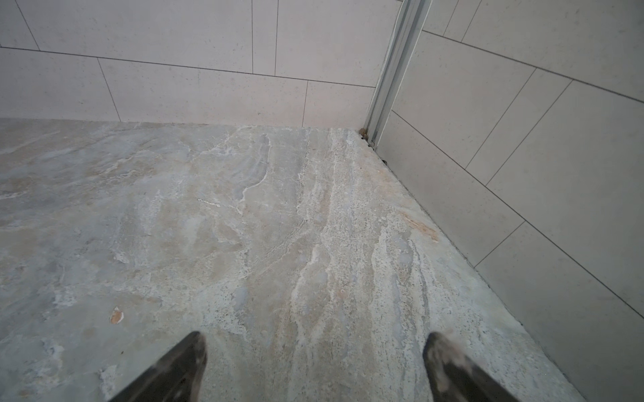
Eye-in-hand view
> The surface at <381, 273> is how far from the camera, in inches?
9.1 in
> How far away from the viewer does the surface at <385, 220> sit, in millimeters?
288 mm
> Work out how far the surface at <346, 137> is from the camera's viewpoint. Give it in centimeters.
43.3 cm
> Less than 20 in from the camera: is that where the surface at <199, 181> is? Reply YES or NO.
YES
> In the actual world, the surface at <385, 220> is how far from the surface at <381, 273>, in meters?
0.080 m
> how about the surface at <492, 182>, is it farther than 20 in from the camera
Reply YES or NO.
NO
